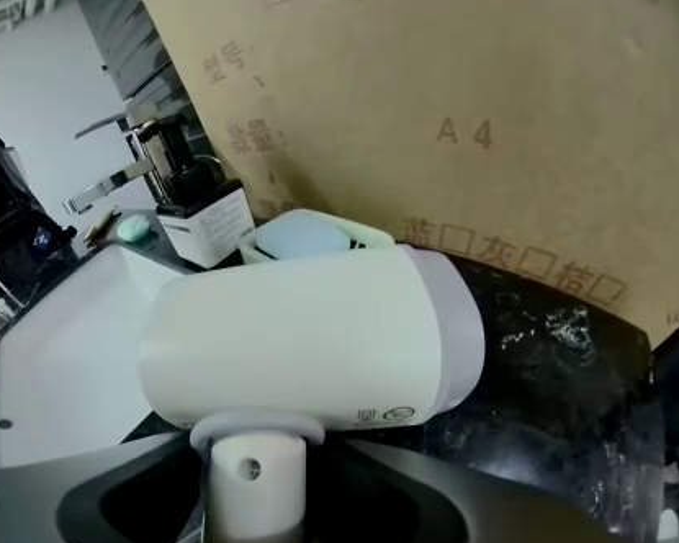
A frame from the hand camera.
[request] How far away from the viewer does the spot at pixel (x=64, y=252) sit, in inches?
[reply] Approximately 14.8 in.
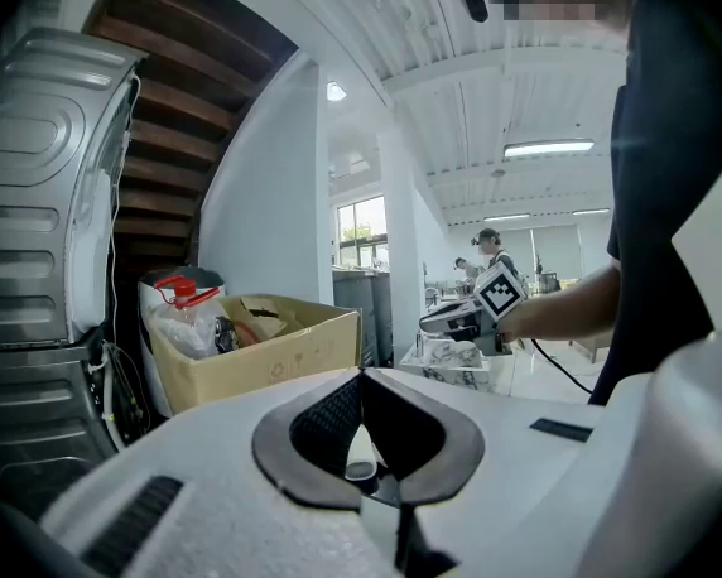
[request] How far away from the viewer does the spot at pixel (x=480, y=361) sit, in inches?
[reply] Approximately 36.4 in.
